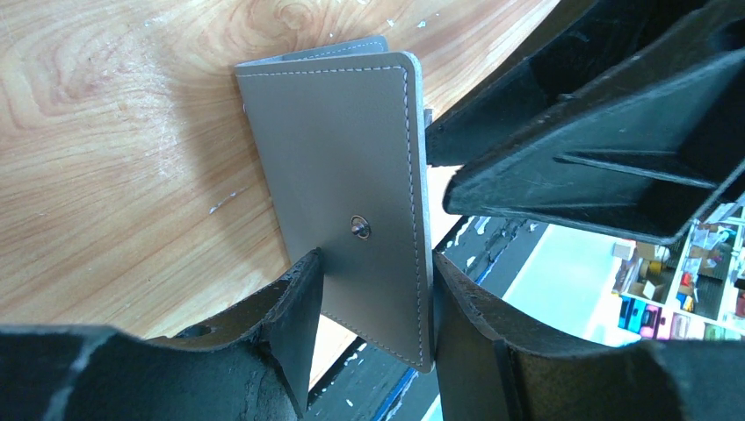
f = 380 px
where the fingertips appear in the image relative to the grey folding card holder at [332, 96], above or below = below
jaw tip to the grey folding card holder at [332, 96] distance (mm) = 66
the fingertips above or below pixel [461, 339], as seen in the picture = above
